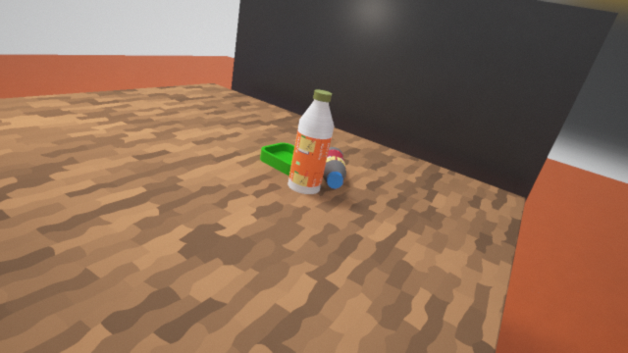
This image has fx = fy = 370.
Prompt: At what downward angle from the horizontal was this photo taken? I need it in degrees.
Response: 24

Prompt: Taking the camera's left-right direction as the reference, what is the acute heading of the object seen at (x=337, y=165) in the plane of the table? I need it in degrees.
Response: 90

